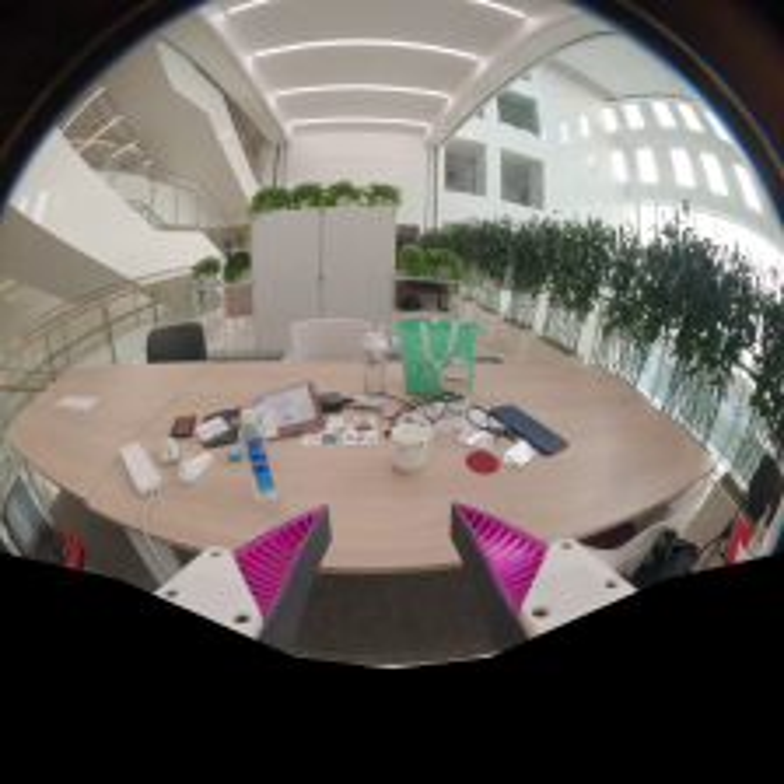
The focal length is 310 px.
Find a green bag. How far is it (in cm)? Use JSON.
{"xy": [439, 358], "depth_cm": 104.8}
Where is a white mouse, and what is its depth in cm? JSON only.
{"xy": [190, 467], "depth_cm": 59.7}
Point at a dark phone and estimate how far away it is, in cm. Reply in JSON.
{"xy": [523, 425], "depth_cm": 91.2}
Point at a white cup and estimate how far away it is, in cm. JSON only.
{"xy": [411, 442], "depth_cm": 67.4}
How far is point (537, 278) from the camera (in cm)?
334.0
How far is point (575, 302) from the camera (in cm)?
282.7
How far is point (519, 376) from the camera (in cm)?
133.0
